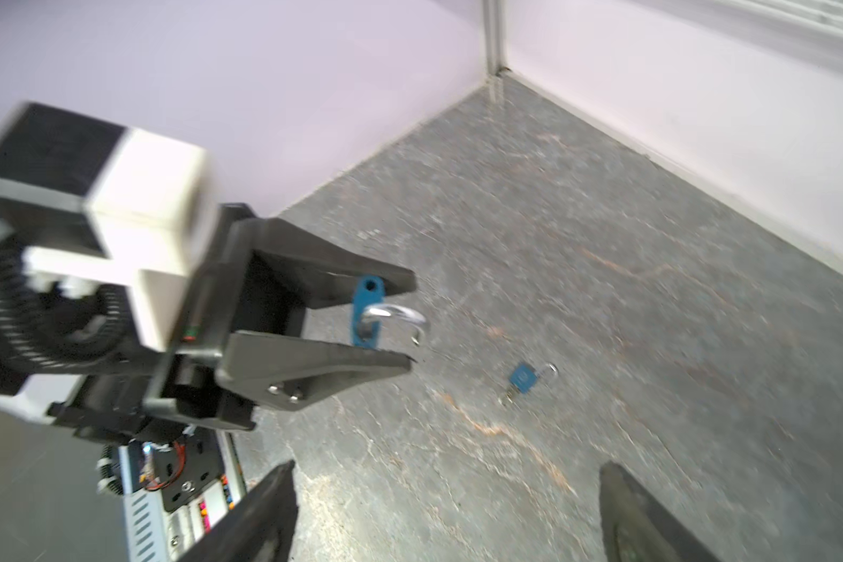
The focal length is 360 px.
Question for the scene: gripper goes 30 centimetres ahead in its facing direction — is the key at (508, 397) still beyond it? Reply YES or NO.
NO

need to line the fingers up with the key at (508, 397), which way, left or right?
right

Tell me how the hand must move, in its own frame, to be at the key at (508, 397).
right 7.7 centimetres; down 21.7 centimetres; forward 25.6 centimetres

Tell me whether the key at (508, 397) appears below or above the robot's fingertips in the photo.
above

